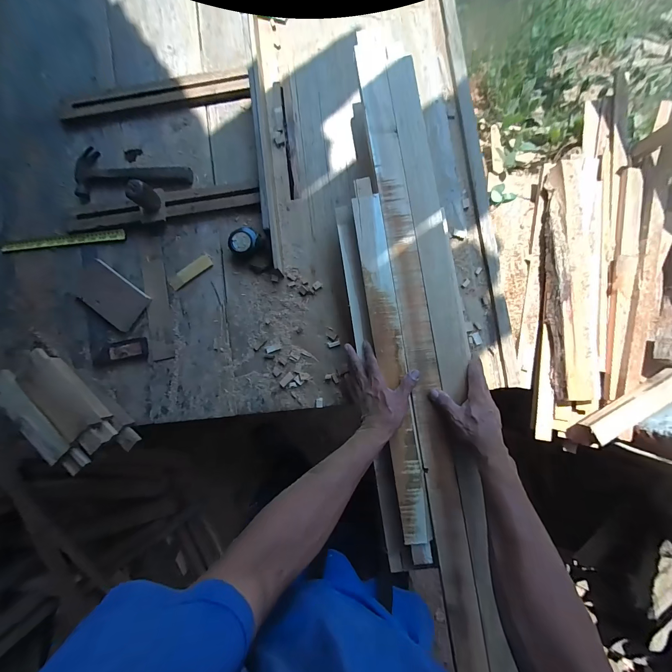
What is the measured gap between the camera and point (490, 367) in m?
0.627

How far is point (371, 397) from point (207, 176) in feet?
2.031

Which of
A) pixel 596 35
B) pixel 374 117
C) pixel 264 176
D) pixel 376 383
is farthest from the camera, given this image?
pixel 596 35

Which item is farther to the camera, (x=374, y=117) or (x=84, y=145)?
(x=84, y=145)

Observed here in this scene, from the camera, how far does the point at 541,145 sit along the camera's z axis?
1016 millimetres

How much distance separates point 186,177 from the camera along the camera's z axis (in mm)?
685

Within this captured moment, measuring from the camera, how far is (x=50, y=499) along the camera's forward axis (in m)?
1.268

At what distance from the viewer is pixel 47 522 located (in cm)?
127.6

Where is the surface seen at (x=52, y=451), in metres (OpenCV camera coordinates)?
(-0.531, 0.217, 0.563)

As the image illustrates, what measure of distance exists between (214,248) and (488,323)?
622 mm

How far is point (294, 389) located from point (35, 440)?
0.486m

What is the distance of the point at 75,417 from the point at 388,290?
64.6 cm

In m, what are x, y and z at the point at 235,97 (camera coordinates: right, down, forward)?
(-0.239, -0.564, 0.710)

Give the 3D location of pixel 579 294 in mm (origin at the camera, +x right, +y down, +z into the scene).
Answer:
(625, -106, 773)

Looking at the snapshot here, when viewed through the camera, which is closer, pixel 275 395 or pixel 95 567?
pixel 275 395

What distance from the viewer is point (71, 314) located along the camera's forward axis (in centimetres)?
68.6

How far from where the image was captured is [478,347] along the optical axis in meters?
0.615

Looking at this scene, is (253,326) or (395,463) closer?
(395,463)

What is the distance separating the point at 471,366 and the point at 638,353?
0.600 metres

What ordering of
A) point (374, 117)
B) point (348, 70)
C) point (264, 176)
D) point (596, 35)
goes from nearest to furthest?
point (374, 117)
point (264, 176)
point (348, 70)
point (596, 35)

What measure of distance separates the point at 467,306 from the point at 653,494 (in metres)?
0.823

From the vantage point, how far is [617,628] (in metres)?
1.179

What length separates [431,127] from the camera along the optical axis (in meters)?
0.683
